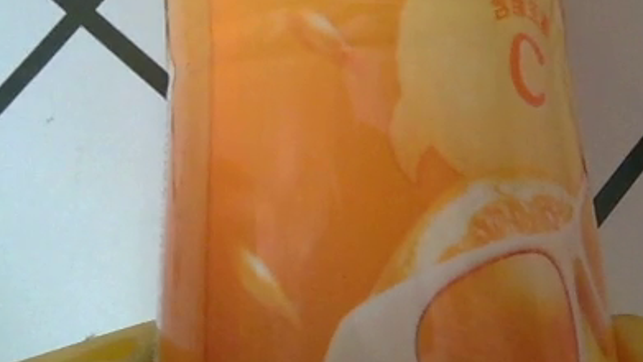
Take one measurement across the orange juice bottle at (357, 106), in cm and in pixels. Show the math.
Actual size ~ 4.5 cm
Edges: (172, 113), (571, 98)
Size in the image = sqrt((571 - 172)**2 + (113 - 98)**2) = 399 px
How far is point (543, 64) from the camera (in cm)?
7.1
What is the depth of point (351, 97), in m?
0.061
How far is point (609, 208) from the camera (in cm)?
11.8
